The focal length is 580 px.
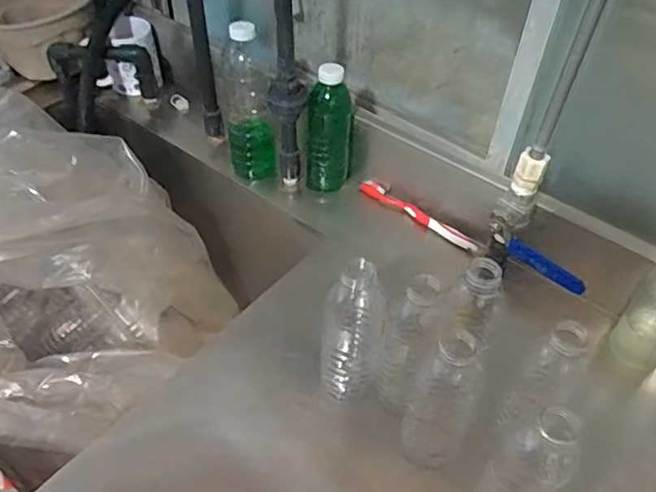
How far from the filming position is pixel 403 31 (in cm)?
82.0

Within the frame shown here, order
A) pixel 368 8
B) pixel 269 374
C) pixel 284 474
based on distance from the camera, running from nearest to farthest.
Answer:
1. pixel 284 474
2. pixel 269 374
3. pixel 368 8

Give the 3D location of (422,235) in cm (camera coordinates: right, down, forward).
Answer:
(12.6, -1.4, 76.2)

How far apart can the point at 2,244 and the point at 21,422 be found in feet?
0.60

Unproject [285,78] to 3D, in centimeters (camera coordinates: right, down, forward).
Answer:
(-5.1, -20.1, 69.7)

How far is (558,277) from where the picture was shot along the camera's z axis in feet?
1.77

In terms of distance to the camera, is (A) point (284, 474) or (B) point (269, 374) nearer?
(A) point (284, 474)

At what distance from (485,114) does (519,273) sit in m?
0.24

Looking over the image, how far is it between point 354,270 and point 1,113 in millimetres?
535

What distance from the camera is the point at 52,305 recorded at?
963mm

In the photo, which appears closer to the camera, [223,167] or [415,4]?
[415,4]

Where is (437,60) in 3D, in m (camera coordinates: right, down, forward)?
(0.154, -0.261, 0.808)

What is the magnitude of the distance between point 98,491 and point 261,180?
0.48m

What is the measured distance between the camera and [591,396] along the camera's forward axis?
2.163ft

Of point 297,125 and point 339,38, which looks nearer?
point 297,125

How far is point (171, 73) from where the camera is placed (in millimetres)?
981

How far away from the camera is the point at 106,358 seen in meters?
0.73

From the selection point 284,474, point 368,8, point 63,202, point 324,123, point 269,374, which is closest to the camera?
point 284,474

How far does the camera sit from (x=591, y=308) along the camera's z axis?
66.4 centimetres

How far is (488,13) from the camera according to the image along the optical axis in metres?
0.72

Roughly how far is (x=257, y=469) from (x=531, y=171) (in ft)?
1.25

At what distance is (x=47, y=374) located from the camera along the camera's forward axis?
0.64 m

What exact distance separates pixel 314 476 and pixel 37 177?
462 millimetres
